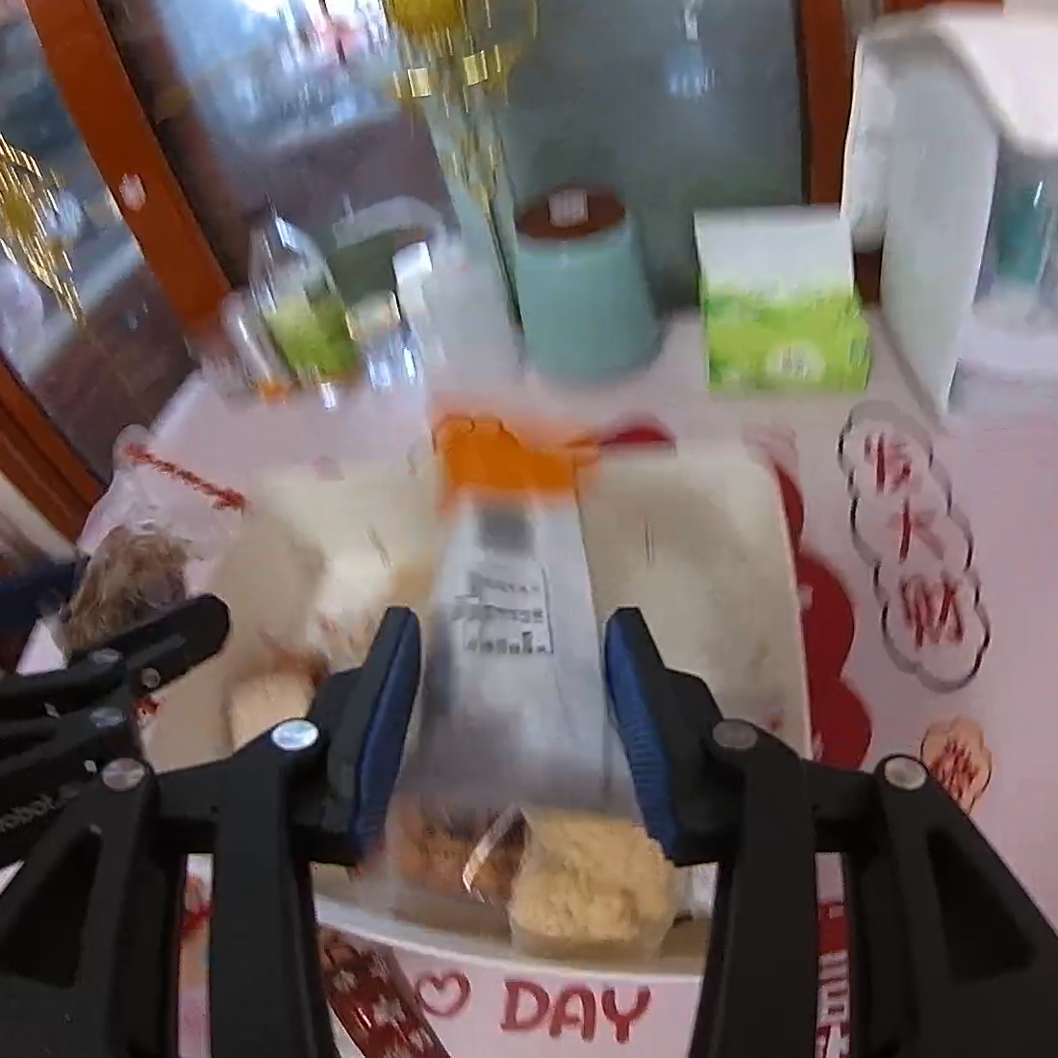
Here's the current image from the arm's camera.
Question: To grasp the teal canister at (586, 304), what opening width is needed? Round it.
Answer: 10 cm.

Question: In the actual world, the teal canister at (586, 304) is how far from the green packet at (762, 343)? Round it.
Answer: 13 cm.

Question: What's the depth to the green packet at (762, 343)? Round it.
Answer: 39 cm.

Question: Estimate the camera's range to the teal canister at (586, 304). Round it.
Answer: 42 cm.

